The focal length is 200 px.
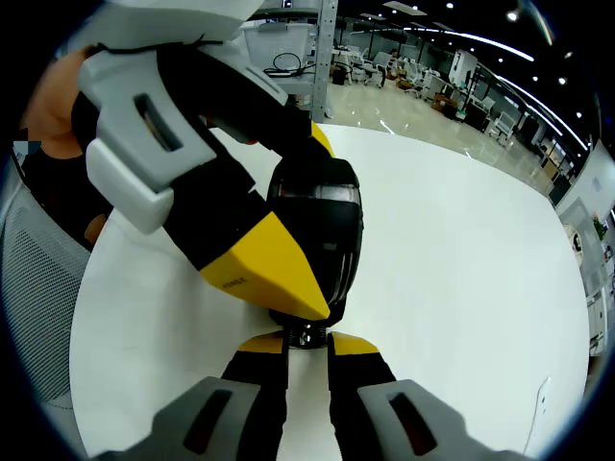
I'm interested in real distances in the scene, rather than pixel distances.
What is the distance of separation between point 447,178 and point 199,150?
1.033ft

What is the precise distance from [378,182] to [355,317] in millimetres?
152

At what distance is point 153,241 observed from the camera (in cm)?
15.6

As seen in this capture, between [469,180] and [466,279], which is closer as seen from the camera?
[466,279]

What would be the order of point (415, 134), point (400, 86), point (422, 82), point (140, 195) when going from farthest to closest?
point (400, 86)
point (422, 82)
point (415, 134)
point (140, 195)

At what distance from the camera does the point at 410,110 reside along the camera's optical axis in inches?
101.21

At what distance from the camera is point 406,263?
16.2cm

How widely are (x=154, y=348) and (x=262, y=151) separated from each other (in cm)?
24.6

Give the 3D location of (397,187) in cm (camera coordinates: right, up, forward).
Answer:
(10.0, 5.8, 21.7)

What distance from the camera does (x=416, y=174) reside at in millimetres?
239

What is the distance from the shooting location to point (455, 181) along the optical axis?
0.810ft

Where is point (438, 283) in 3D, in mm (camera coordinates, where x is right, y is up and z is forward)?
(113, -41, 152)

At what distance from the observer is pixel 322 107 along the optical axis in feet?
2.195

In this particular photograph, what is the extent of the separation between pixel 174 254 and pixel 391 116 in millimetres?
2946

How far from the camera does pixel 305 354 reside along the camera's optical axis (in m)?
0.118

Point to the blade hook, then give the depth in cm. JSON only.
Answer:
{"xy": [306, 336], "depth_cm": 11.3}

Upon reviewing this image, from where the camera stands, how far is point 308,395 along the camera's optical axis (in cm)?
10.2

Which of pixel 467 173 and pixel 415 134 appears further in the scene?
pixel 415 134
